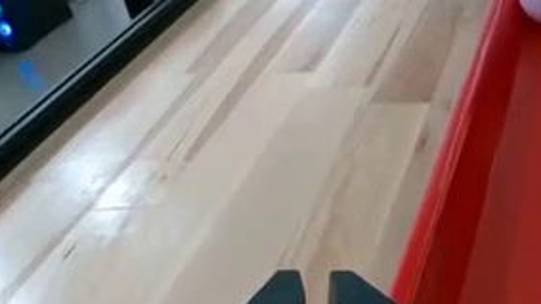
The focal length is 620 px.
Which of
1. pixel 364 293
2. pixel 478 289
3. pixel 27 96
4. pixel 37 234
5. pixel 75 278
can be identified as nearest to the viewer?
pixel 364 293

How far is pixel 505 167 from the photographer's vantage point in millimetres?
302

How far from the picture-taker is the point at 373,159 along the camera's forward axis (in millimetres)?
340

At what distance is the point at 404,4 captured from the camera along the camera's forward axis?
1.666 ft

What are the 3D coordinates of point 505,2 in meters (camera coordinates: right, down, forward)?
(0.154, -0.097, 0.412)

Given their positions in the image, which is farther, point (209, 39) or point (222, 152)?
point (209, 39)

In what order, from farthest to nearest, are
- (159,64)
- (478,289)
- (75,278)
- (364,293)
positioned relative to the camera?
(159,64)
(75,278)
(478,289)
(364,293)

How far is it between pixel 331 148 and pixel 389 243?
91mm

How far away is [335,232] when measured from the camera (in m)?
0.296

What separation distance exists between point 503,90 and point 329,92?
0.368 ft

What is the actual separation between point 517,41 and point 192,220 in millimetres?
233

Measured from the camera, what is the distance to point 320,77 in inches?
17.20

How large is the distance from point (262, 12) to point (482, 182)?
327mm

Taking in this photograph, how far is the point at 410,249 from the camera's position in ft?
0.785

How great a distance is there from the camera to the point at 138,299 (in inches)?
11.38

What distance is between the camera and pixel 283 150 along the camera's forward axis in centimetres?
36.9

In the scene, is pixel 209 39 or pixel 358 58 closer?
pixel 358 58

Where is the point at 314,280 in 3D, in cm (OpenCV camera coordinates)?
(2.0, 5.7, 27.3)

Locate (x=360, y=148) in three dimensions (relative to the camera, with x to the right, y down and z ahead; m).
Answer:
(0.051, -0.002, 0.352)

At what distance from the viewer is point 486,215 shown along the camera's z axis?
276mm

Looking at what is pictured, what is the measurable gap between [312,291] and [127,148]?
0.199m

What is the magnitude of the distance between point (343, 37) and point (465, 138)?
0.698ft

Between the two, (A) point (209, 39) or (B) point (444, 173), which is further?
(A) point (209, 39)
